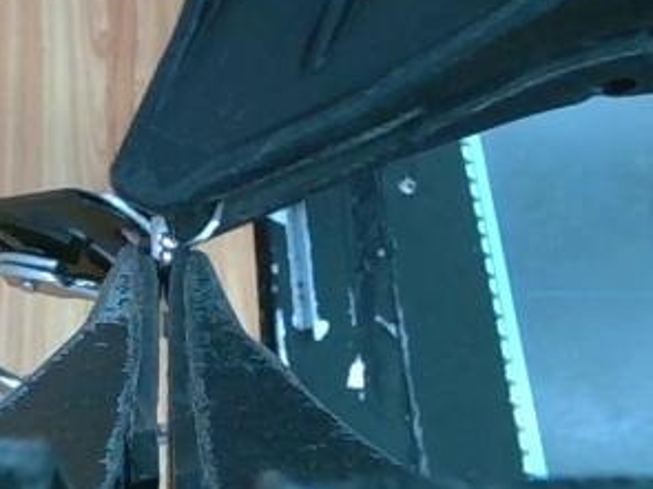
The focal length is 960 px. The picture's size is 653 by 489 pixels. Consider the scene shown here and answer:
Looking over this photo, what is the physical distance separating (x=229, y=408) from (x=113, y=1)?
42.7 centimetres

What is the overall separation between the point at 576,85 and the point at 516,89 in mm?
12

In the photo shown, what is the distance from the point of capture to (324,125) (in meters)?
0.144

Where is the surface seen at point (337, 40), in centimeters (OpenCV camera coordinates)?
(0.1, -3.1, 14.7)

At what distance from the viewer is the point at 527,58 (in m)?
0.146

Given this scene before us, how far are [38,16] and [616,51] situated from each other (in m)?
0.368

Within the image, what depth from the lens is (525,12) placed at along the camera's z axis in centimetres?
13.6

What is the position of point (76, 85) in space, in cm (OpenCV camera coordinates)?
(-12.3, -7.8, 45.3)

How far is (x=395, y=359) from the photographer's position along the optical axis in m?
0.470

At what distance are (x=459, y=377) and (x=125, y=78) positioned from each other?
21.7 centimetres

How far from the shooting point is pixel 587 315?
1.728 feet

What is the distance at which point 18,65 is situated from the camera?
0.443 meters

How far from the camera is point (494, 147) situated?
54.4 cm

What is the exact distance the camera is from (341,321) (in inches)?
18.38

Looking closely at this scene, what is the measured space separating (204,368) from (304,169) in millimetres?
58

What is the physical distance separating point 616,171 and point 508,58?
1.485 feet

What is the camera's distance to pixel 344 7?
0.146 meters

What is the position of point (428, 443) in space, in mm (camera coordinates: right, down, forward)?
(44, 90, 459)
